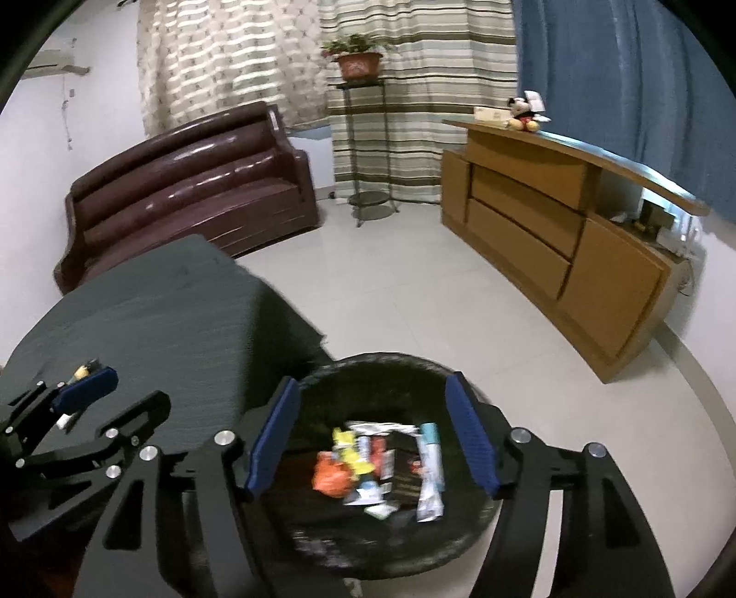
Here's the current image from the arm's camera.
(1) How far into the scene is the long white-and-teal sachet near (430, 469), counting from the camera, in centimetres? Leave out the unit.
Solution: 25.8
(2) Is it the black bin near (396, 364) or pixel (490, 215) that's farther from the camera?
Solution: pixel (490, 215)
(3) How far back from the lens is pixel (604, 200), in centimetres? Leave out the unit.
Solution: 60.4
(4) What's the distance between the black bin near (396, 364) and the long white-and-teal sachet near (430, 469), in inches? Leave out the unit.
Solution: 4.9
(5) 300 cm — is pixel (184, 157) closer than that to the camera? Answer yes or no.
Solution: yes
